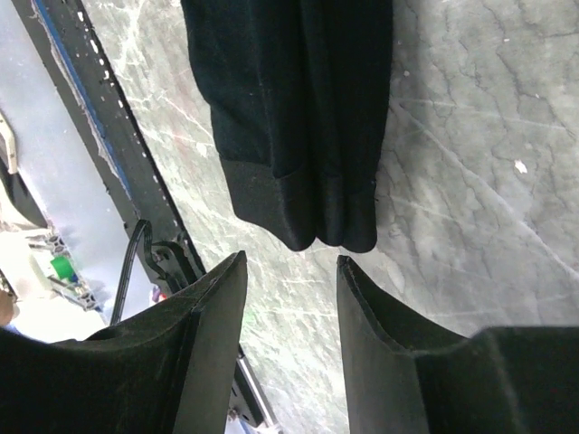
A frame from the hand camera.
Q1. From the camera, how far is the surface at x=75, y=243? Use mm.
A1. The surface at x=75, y=243 is at a depth of 644 mm.

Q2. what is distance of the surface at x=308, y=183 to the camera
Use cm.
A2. Seen from the camera, the surface at x=308, y=183 lies at a depth of 14.6 cm.

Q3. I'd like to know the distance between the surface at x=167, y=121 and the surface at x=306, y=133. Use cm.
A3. Between the surface at x=167, y=121 and the surface at x=306, y=133, the distance is 15.7 cm.

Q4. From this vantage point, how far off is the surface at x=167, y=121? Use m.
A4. The camera sees the surface at x=167, y=121 at a depth of 0.262 m.

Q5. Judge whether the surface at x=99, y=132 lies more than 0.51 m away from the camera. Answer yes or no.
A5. no

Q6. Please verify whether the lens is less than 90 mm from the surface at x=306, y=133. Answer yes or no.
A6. no

